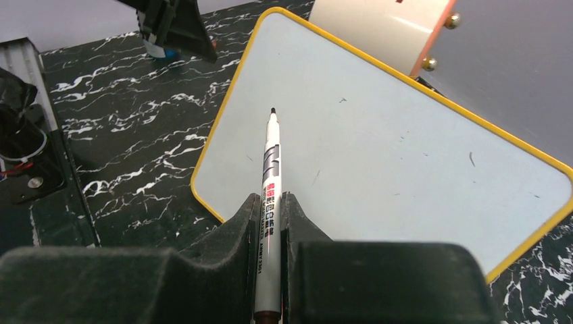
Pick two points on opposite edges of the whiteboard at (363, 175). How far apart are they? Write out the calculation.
Physical size ≈ 34.7 cm
Edges: (225, 99), (514, 259)
Size in the image = sqrt((514 - 225)^2 + (259 - 99)^2) = 330 px
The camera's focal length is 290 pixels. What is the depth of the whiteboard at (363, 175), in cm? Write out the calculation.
Depth = focal length * physical size / size in the image = 290 * 34.7 / 330 = 30.5 cm
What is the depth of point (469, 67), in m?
0.594
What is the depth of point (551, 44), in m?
0.473
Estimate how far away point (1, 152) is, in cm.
42.6
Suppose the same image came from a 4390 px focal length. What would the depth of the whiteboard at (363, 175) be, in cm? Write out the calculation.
Depth = focal length * physical size / size in the image = 4390 * 34.7 / 330 = 461.6 cm
